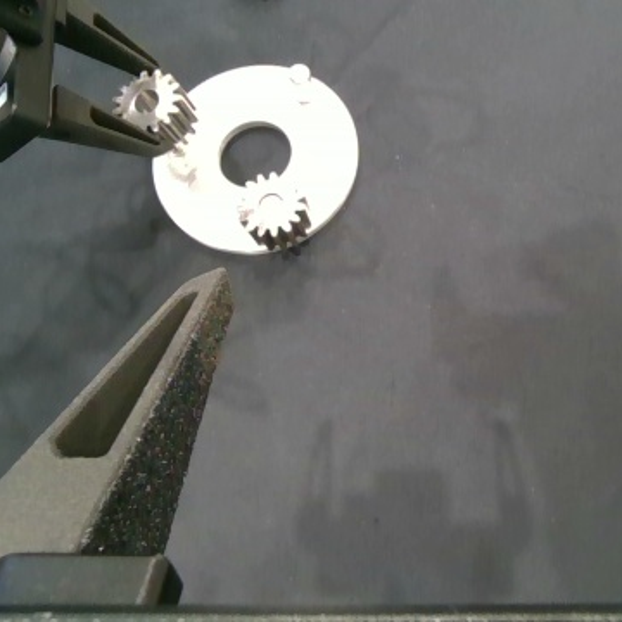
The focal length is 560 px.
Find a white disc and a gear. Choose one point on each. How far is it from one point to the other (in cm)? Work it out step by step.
White disc: pixel (258, 95), depth ≈ 38.9 cm
Gear: pixel (273, 216), depth ≈ 33.6 cm
Gap in the image plane ≈ 9.6 cm
Depth gap = 38.9 − 33.6 = 5.3 cm
Total distance = √(gap in the image plane² + depth gap²) = √(9.6² + 5.3²) = 11.0 cm
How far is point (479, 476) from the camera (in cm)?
32.2
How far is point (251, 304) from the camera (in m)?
0.355
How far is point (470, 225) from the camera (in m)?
0.363
